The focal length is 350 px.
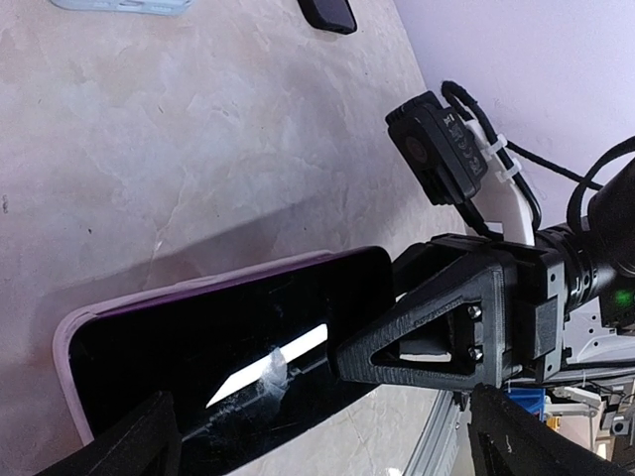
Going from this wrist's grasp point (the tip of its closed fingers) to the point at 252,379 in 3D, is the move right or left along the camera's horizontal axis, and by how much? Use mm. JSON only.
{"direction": "left", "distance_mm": 25}

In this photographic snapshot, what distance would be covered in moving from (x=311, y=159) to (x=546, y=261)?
0.144 metres

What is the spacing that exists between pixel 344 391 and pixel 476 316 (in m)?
0.066

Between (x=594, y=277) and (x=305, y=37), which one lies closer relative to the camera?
(x=594, y=277)

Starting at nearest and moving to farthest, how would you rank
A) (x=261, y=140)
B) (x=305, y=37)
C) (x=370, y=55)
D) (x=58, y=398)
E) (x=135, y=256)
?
(x=58, y=398)
(x=135, y=256)
(x=261, y=140)
(x=305, y=37)
(x=370, y=55)

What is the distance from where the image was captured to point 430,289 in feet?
0.469

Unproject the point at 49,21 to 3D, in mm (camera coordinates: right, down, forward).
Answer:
(-101, -82, 86)

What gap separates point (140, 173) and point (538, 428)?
0.148m

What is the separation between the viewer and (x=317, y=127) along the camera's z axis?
0.224 m

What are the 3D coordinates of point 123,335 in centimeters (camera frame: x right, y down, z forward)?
(-5.9, 2.9, 9.2)

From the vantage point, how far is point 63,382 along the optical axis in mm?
79

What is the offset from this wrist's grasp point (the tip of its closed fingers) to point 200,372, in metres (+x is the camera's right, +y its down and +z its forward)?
(-0.041, -0.006, 0.013)

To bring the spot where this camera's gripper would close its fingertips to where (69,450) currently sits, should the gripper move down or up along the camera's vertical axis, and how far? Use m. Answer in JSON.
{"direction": "down", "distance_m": 0.018}

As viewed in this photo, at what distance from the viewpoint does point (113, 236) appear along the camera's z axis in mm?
108

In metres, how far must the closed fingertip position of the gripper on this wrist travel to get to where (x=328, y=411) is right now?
0.051

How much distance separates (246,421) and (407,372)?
0.232 ft

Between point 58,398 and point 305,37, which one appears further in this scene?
point 305,37

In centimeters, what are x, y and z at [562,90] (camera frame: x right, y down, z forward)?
(40.1, -24.4, 44.5)

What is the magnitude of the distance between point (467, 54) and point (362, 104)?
14.07 inches

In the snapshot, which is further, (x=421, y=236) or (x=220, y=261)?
(x=421, y=236)

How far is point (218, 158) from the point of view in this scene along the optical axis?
0.153m

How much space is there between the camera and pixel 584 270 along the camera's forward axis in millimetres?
161

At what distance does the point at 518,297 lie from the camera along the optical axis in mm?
137

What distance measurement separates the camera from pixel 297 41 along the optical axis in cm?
21.9

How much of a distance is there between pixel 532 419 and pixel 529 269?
85mm

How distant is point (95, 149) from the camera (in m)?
0.104

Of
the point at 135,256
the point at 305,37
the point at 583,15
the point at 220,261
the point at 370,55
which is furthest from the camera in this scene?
the point at 583,15
